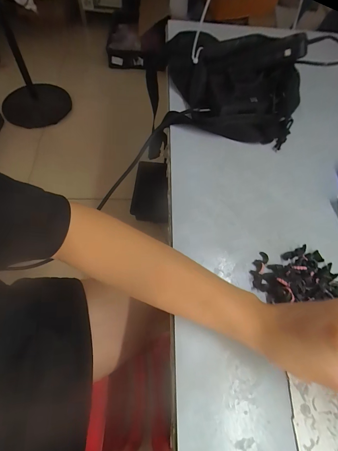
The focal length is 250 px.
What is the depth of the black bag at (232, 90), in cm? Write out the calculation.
Edge pixels: (157, 57), (304, 56)
Actual size ≈ 23.1 cm
Size in the image = √((304 − 157)² + (57 − 56)²) = 147 px
Distance = focal length × actual size / size in the image = 250 × 23.1 / 147 = 39.3 cm
